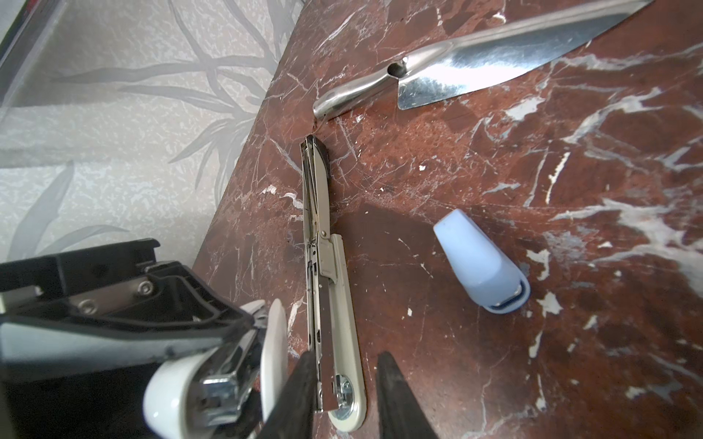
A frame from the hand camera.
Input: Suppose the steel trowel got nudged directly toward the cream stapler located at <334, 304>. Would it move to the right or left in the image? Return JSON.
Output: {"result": "left"}
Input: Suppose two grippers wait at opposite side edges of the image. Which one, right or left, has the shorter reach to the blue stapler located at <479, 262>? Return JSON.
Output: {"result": "right"}
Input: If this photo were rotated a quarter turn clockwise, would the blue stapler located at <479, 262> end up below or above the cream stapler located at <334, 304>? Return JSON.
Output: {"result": "below"}
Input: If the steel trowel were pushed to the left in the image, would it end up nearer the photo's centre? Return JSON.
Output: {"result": "yes"}
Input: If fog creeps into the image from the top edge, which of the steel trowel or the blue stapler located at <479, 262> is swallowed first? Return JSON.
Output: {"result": "the steel trowel"}
